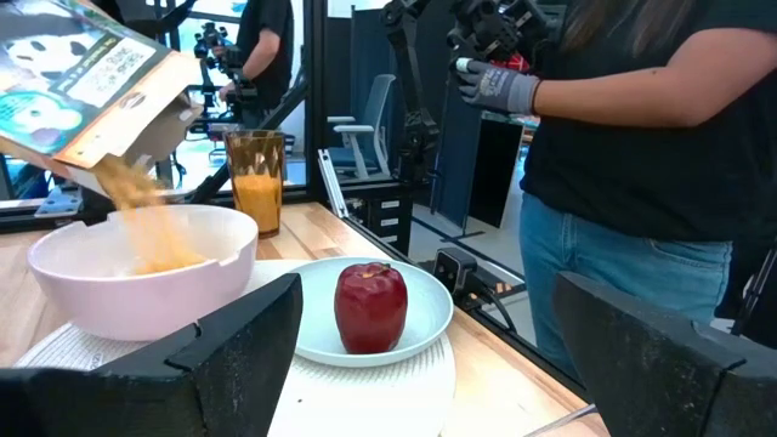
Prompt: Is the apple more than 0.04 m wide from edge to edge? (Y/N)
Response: Y

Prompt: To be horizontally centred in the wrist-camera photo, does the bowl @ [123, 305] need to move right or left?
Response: right

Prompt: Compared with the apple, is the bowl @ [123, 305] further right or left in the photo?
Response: left

